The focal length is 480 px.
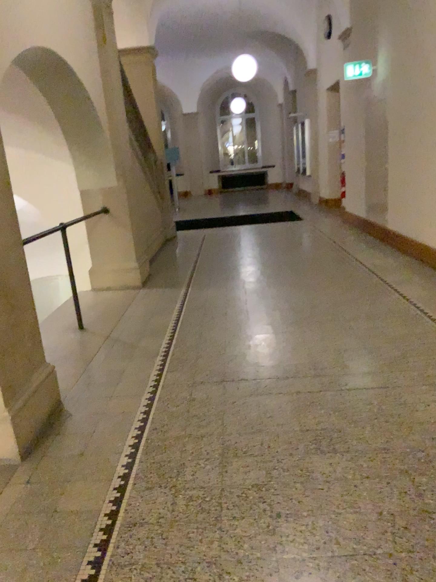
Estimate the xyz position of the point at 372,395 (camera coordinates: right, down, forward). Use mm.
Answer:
(869, 620, 2689)

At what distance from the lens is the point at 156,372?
3230mm

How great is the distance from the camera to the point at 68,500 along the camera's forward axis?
2039mm

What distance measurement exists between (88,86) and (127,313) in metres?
2.21

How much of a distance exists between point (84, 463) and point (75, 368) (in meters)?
1.14

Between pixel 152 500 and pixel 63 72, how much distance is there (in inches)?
144

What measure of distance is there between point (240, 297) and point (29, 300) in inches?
94.8

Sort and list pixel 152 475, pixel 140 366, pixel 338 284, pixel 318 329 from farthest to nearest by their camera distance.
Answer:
pixel 338 284
pixel 318 329
pixel 140 366
pixel 152 475

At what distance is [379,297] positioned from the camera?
171 inches

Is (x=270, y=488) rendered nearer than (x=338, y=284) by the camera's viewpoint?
Yes

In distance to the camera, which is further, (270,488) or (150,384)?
(150,384)

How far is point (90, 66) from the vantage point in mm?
4590

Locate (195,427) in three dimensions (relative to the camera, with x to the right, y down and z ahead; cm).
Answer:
(-11, 75, 253)

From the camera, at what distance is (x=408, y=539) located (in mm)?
1710

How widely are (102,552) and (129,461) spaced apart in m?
0.54

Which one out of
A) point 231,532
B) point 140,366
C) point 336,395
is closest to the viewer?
point 231,532

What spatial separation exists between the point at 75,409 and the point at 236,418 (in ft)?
3.15

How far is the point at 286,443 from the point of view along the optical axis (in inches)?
91.5

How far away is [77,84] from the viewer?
447cm

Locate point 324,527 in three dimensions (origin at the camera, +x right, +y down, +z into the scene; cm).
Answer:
(40, 90, 179)

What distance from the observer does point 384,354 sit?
3189 millimetres

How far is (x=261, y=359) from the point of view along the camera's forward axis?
3.30m

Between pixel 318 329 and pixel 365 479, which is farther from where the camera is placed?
pixel 318 329
